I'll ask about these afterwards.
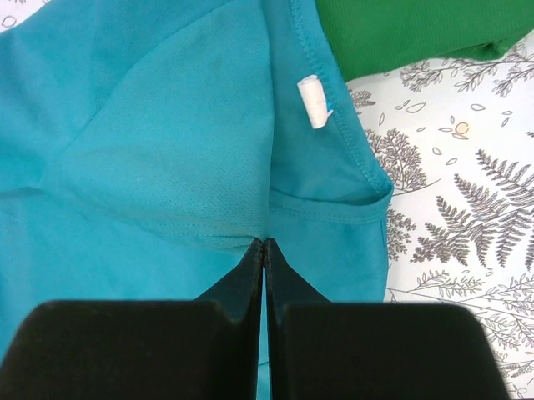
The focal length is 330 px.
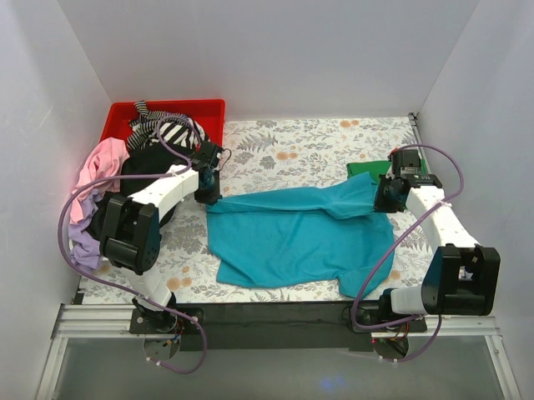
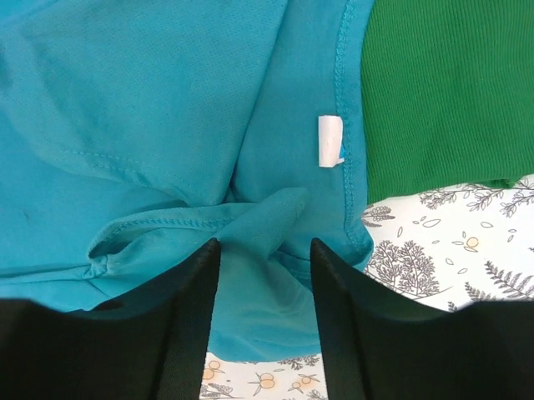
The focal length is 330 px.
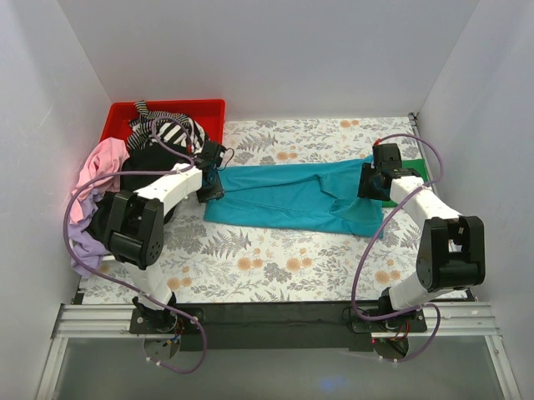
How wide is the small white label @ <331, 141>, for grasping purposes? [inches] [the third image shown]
0.5
